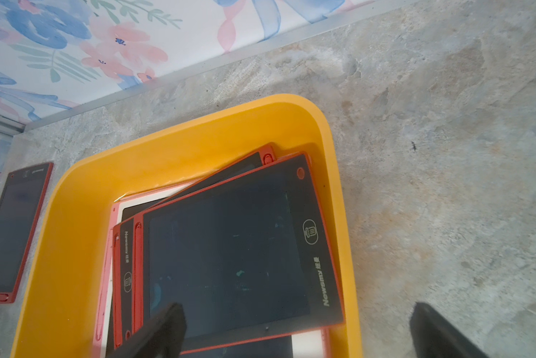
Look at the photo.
Tell me whether the jaws would still fall short of the red-framed tablet at (244, 229) once pushed 30 cm along their axis. Answer yes or no.
No
Tell me whether the jaws would still fall short of the red tablet at (261, 157) once pushed 7 cm along their axis. Answer yes or no.
Yes
The gripper must shift which way to line up with the red-framed tablet at (244, 229), left or right? Answer in a sentence.
Relative to my fingers, the red-framed tablet at (244, 229) is on my left.
Does the end effector need a leftward or rightward shift to align with the red tablet at (261, 157)? Answer in a sentence.
The side of the gripper that the red tablet at (261, 157) is on is the left.
